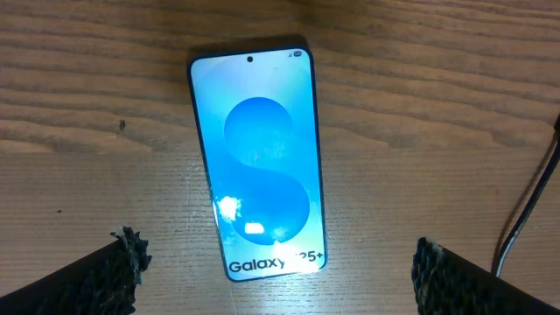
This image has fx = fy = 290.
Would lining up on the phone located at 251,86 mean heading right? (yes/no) no
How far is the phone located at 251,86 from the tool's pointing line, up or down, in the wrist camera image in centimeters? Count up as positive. +3.5
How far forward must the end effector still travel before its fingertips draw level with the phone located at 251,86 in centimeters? 10.3
